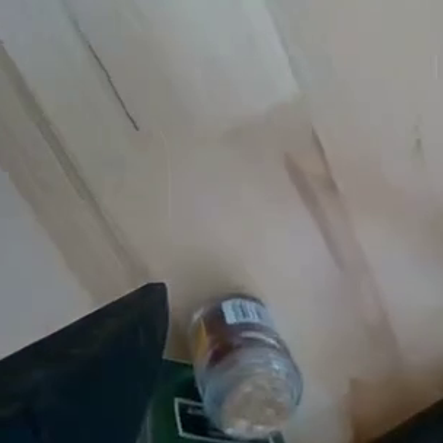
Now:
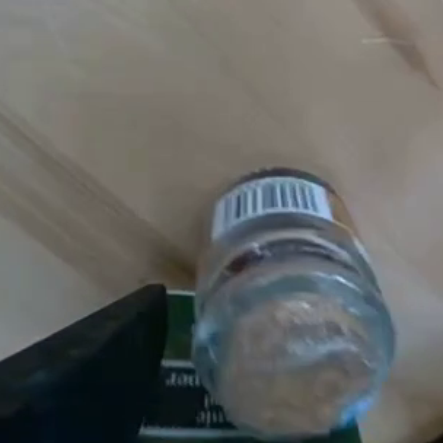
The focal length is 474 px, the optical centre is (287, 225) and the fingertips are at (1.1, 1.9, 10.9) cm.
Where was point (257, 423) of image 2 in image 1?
[240, 430]
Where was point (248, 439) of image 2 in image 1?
out of view
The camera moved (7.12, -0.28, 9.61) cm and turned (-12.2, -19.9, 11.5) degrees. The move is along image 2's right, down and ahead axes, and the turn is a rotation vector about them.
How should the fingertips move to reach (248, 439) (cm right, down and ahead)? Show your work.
Match in image 1: out of view, so can't triangulate
Estimated depth ~ 9.8 cm
Right of the camera = (x - centre x) * depth / focal length = (248 - 287) * 9.8 / 474 = -0.8 cm
Down from the camera = (y - centre y) * depth / focal length = (439 - 225) * 9.8 / 474 = 4.4 cm
Offset = (right, down, depth) - fingertips = (-0.8, 4.4, 9.8) - (1.1, 1.9, 10.9) = (-1.9, 2.5, -1.1) cm
Between the fingers? no
